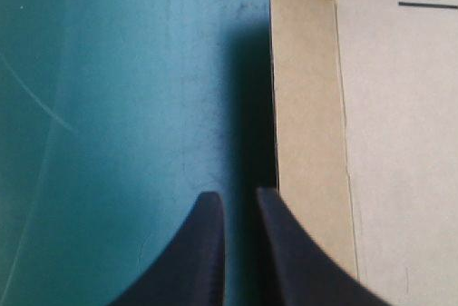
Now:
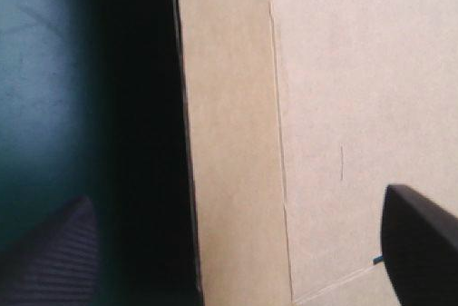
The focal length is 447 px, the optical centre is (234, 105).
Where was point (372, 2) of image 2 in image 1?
[429, 162]
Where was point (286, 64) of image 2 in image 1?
[360, 205]
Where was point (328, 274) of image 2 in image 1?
out of view
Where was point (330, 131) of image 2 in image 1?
[396, 255]
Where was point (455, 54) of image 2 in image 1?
out of view
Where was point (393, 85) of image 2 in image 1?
[452, 224]
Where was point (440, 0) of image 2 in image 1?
out of view
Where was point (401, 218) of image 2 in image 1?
on the gripper
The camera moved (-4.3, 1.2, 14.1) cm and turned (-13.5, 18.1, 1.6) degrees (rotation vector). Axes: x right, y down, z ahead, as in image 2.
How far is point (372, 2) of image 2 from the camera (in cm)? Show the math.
In image 1: (429, 162)
Lens distortion: small
Corrected for the turn = (429, 162) rotated by (13.5, -18.1, -1.6) degrees = (276, 52)
Disparity in x = 276 - 372 = -96 px
Pixels from centre = 276 - 234 = 42 px
Depth = (focal length · move right - pixels from centre · move ahead) / disparity = (447 · (-4.3) - 42 · 14.1) / (-96) = (-1922.1 - 592.2) / (-96) = -2514.3 / (-96) = 26.2 cm
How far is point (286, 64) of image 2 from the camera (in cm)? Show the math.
In image 1: (360, 205)
Lens distortion: small
Corrected for the turn = (360, 205) rotated by (13.5, -18.1, -1.6) degrees = (215, 94)
Disparity in x = 215 - 286 = -71 px
Pixels from centre = 215 - 234 = -19 px
Depth = (focal length · move right - pixels from centre · move ahead) / disparity = (447 · (-4.3) - (-19) · 14.1) / (-71) = (-1922.1 - (-267.9)) / (-71) = -1654.2 / (-71) = 23.3 cm
